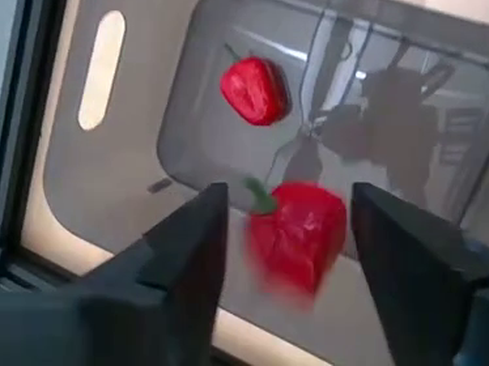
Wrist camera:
For the TCP to aim directly at the red pepper at 252,86, the required in-plane correction is 1.1 centimeters to the left and 0.6 centimeters up.
From the viewpoint of this photo, the red pepper at 252,86 is 21.1 centimeters away.
